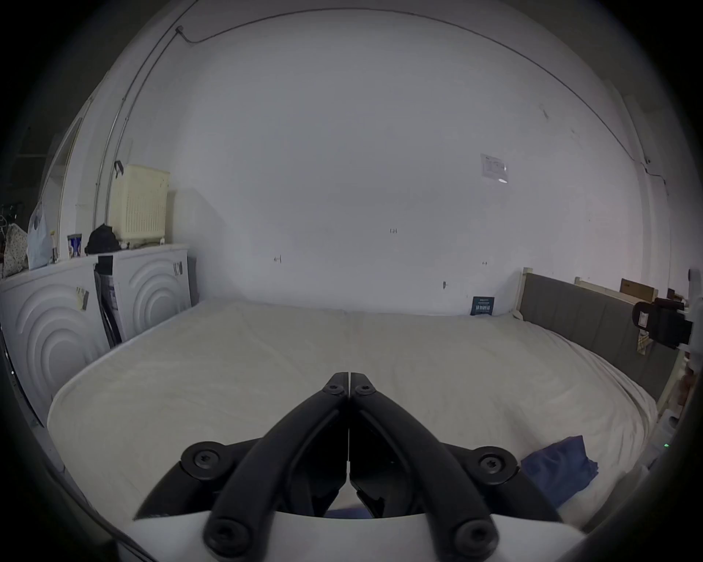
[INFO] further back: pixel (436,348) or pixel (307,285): pixel (307,285)
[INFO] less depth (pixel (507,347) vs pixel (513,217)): pixel (507,347)
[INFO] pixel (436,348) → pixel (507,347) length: 13.4 inches
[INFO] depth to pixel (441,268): 44.8 inches
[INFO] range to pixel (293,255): 44.7 inches
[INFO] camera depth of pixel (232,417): 13.4 inches
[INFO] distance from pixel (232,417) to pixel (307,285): 34.2 inches
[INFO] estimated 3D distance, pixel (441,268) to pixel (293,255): 33.3 inches
